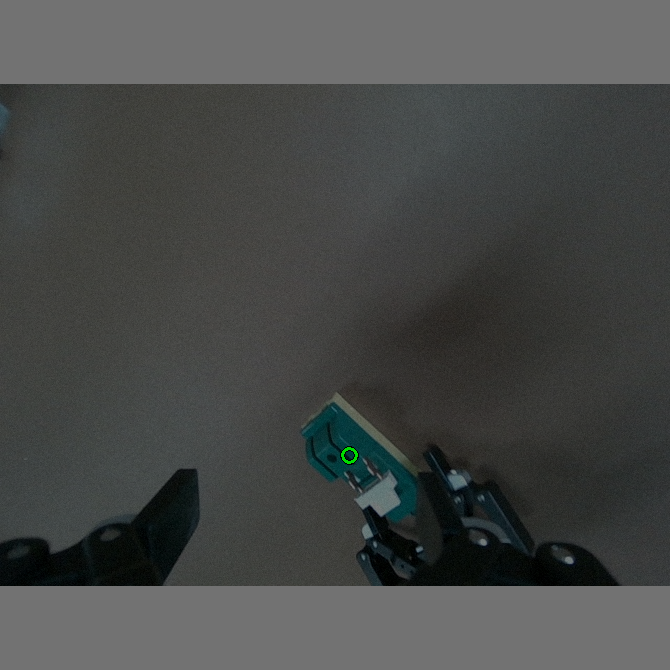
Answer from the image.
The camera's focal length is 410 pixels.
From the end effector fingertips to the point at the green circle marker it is 167 millimetres.
